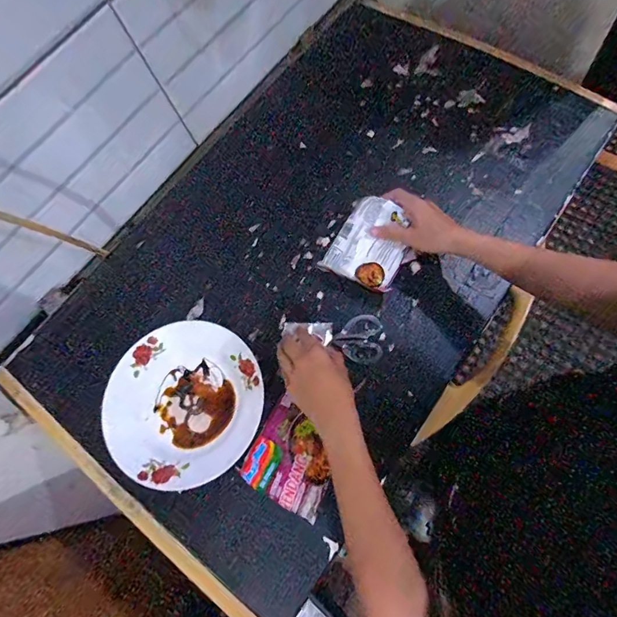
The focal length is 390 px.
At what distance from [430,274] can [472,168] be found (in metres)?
0.193

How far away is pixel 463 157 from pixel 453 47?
0.243 meters

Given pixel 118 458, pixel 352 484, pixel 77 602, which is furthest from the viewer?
pixel 77 602

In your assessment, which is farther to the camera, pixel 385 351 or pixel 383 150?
pixel 383 150

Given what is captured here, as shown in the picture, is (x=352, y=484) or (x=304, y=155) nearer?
(x=352, y=484)

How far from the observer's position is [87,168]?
0.610 m

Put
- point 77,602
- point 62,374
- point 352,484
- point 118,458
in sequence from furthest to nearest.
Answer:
point 77,602, point 62,374, point 118,458, point 352,484

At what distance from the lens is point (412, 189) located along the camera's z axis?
0.613 m

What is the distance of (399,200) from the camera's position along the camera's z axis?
0.523 meters

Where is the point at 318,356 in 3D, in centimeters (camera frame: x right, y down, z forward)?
(1.3, 5.7, 46.5)

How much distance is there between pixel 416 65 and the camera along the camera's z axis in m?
0.677

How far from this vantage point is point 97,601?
3.004 ft

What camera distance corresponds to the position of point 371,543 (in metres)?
0.343

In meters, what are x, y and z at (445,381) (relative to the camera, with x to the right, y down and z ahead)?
(0.187, 0.098, 0.520)

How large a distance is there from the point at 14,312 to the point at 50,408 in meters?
0.187

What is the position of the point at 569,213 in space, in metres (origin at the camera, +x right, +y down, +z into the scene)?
(0.442, -0.161, 0.635)

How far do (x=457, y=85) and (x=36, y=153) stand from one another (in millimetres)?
643

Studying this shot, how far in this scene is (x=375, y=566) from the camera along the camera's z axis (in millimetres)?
329

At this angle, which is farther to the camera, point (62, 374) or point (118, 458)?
point (62, 374)

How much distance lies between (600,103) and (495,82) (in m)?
0.175

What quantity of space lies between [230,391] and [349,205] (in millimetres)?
328

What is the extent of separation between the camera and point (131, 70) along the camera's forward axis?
58.0cm

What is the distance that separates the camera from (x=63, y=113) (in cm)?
55.2
